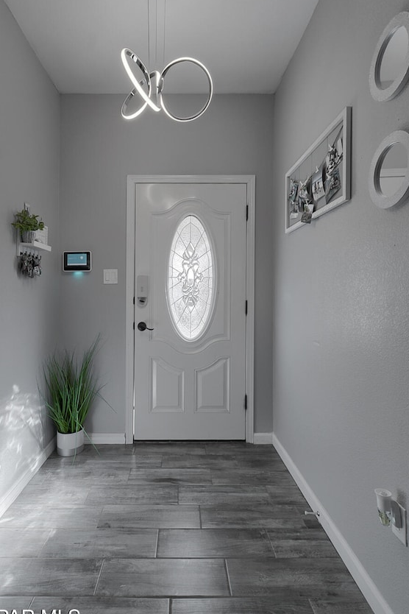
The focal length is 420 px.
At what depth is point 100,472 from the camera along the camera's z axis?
111 inches

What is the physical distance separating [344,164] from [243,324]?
175cm

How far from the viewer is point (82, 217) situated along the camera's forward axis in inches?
130

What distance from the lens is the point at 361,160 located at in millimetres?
1722

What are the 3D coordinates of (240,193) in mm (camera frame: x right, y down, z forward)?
(284, -901, 3350)

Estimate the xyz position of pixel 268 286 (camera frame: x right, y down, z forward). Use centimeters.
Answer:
(52, -17, 339)

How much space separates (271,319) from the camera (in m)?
3.39

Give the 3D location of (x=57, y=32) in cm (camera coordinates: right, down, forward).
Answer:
(-89, -167, 251)

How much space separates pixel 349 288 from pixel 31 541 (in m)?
1.88

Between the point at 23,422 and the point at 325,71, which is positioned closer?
the point at 325,71

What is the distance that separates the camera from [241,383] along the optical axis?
340 cm

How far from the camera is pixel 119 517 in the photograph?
2232 millimetres

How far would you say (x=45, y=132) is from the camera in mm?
2949

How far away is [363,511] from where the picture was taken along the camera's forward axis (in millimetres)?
1690

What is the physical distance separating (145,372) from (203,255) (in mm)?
1030

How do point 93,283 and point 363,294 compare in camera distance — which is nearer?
point 363,294

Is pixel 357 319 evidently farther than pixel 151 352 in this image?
No

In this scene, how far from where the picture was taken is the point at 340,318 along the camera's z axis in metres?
1.95

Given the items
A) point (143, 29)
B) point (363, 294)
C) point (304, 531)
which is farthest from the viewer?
point (143, 29)

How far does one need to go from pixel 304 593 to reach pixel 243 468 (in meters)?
1.20

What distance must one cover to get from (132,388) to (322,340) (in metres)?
1.72

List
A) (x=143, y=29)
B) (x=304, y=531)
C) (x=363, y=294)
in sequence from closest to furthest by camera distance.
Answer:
(x=363, y=294)
(x=304, y=531)
(x=143, y=29)

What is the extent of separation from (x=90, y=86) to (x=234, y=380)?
2525 millimetres
